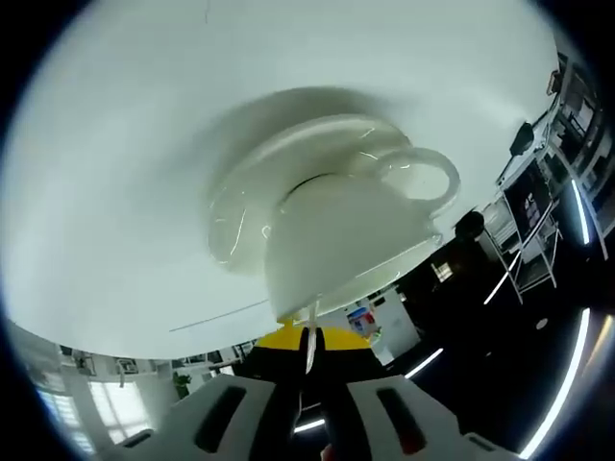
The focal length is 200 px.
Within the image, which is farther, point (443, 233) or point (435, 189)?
point (443, 233)

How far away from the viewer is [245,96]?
0.07m

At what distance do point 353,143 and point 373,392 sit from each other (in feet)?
0.33

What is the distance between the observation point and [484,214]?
0.86 meters

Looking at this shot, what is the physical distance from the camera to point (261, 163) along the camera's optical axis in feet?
0.25

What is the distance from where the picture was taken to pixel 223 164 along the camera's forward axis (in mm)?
90

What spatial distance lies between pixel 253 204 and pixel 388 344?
5570 millimetres

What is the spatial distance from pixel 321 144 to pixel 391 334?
5.62 m

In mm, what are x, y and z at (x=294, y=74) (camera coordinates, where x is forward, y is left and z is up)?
(66, 7, 66)

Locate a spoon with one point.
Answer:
[311,335]

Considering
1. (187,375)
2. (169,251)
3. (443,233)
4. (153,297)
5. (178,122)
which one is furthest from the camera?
(187,375)

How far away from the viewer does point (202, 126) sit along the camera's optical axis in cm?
6.8

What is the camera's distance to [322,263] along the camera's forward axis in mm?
74

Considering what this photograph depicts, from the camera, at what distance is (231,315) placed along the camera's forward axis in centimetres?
31.4

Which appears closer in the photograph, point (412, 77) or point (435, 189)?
point (412, 77)

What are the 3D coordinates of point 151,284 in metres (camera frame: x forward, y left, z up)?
(0.140, 0.148, -0.049)

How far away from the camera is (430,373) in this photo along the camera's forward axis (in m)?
2.48

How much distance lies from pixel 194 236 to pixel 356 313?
3716 millimetres
